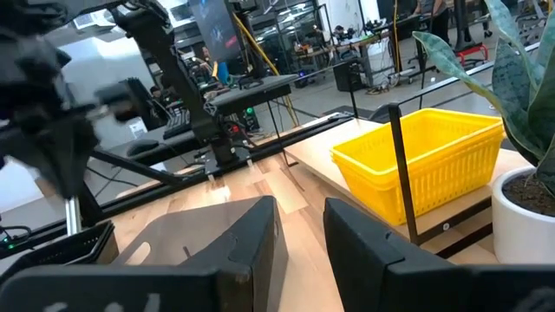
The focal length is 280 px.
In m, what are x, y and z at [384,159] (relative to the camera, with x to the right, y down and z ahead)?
(0.144, 0.002, 0.371)

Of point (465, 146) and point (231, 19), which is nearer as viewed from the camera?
point (465, 146)

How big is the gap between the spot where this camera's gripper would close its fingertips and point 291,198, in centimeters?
40.7

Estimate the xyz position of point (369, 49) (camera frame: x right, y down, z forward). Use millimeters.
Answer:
(1173, -1338, 3483)

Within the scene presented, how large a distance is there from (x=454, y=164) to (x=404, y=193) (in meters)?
0.071

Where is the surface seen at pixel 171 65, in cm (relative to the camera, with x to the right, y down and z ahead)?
(-22.5, -19.8, 60.5)

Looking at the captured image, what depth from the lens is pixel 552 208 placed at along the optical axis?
0.216m

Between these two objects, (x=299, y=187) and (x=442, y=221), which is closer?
(x=442, y=221)

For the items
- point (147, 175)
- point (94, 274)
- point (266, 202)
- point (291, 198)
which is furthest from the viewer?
point (147, 175)

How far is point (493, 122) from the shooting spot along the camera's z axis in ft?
0.938

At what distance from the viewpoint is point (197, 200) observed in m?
0.630

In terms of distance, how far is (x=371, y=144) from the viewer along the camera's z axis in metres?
0.364

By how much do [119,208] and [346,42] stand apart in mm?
3661

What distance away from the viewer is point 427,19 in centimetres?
340.0

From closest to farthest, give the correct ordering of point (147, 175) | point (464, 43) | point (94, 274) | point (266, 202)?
point (94, 274), point (266, 202), point (147, 175), point (464, 43)

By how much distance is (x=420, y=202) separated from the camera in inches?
11.13

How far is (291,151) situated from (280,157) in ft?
0.384

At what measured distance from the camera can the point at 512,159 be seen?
1.147 feet

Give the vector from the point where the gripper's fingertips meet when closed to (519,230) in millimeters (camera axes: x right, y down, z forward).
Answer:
(185, 40, 115)

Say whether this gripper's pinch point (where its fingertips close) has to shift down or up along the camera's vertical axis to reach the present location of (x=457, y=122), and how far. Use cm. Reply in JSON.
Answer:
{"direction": "up", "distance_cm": 6.0}

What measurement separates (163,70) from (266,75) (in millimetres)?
789

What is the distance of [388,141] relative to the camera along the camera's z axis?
0.369m

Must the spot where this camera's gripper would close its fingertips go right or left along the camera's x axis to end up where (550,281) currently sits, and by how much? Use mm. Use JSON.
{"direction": "right", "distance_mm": 24}

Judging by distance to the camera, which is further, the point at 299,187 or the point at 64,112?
the point at 299,187

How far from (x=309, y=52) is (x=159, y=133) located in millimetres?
3134

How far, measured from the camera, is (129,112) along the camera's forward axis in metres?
0.347

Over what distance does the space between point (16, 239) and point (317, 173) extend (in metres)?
0.766
